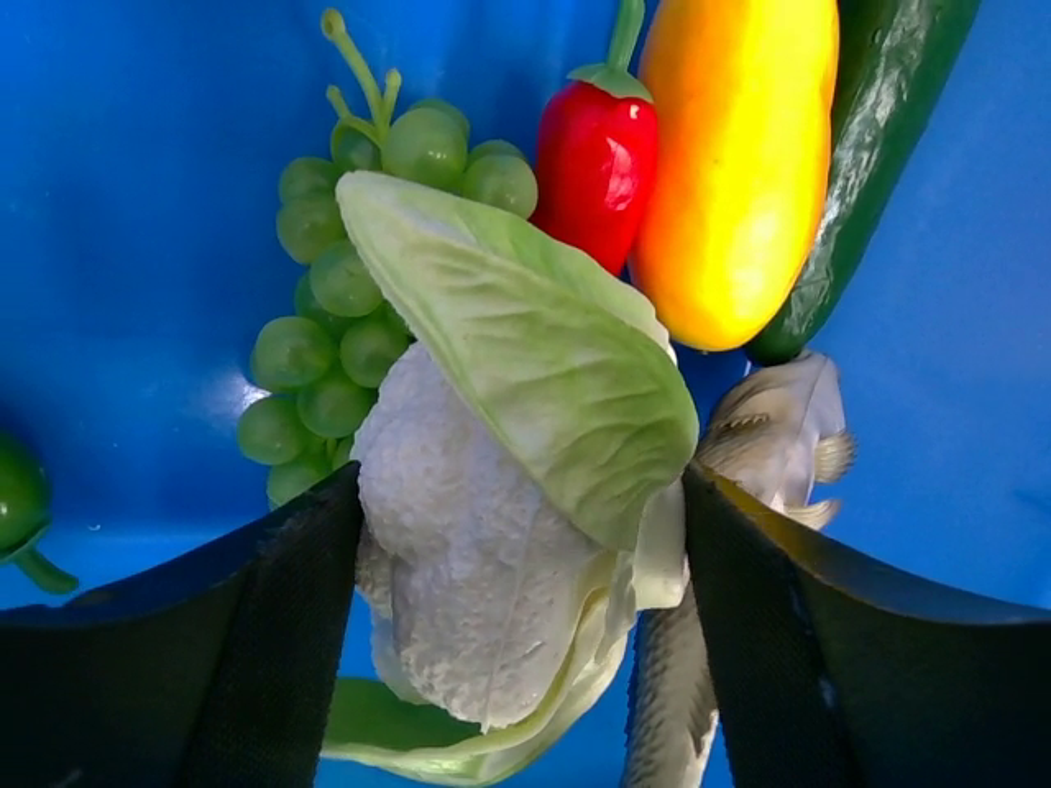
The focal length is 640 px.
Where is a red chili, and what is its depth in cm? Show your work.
Pixel: (596, 148)
Opposite edges: (539, 132), (657, 139)
Apparent size = sqrt((657 - 539)**2 + (139 - 132)**2) = 118 px
True size ~ 3.0 cm
Distance = focal length * true size / apparent size = 640 * 3.0 / 118 = 16.3 cm
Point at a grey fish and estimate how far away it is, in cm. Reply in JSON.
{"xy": [772, 444], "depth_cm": 18.3}
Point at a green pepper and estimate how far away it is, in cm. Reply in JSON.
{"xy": [17, 501], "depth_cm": 16.1}
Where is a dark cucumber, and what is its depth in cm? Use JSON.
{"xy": [871, 148], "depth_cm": 19.7}
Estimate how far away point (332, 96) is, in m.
0.163
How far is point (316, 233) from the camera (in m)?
0.155
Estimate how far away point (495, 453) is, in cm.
10.9
